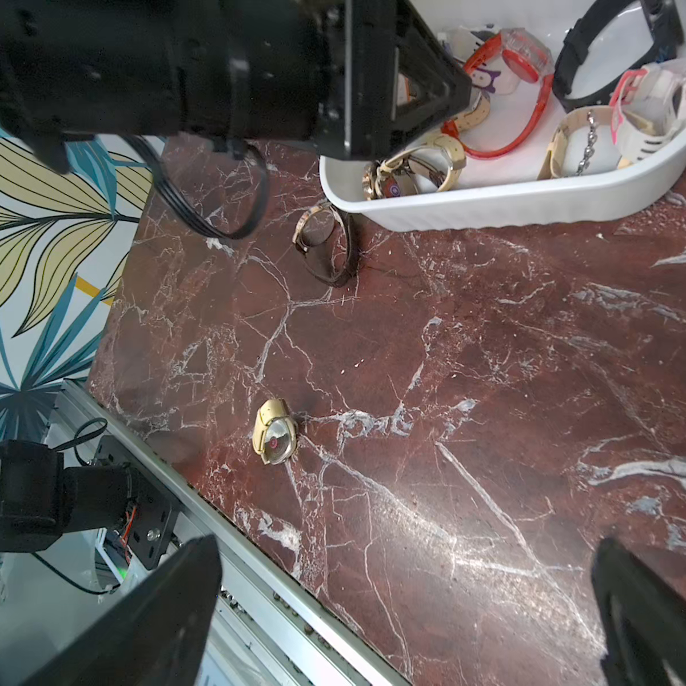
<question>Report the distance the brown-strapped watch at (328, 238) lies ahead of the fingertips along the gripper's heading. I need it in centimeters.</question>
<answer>30.9 centimeters</answer>
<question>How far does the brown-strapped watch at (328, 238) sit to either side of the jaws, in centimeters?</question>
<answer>7.0 centimeters to the left</answer>
